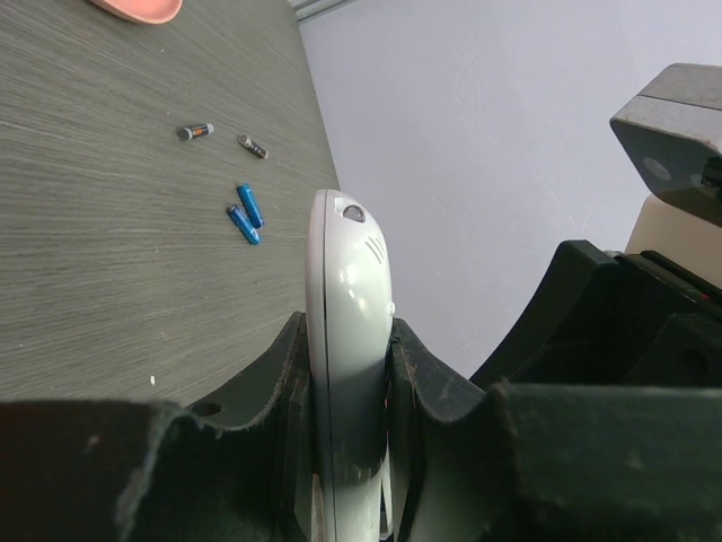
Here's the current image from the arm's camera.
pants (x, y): not in this picture
smooth white remote (x, y): (348, 261)
the table seen at (102, 282) distance to camera: 0.239 m
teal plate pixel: teal plate not visible
shallower of the point at (465, 69) and the point at (129, 440): the point at (129, 440)
